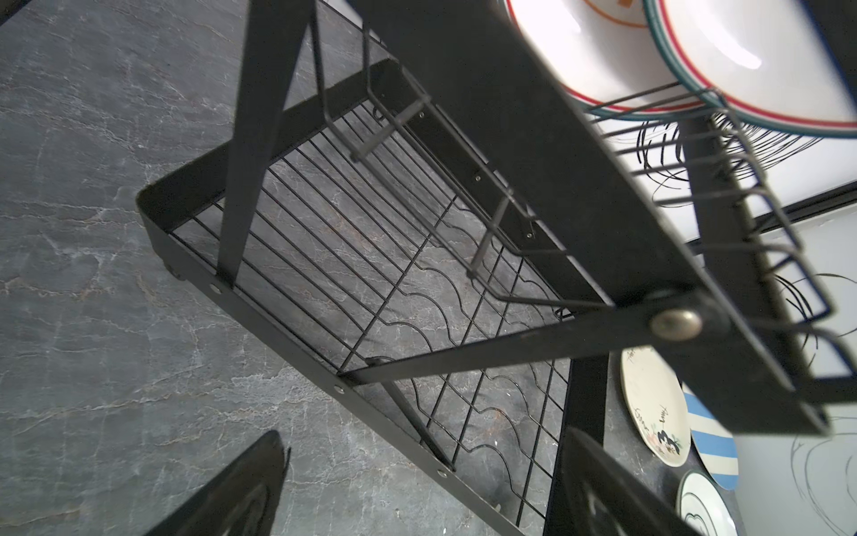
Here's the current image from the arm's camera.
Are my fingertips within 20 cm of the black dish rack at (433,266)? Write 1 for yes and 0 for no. 0
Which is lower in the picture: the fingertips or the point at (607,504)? the point at (607,504)
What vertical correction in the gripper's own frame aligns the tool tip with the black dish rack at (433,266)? 6.3 cm down
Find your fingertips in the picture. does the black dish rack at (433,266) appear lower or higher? higher
